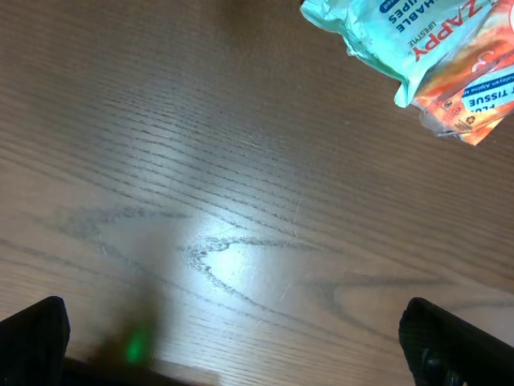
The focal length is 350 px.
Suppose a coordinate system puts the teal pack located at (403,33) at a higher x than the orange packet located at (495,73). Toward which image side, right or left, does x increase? left
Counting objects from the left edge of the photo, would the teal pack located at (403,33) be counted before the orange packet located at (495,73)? yes
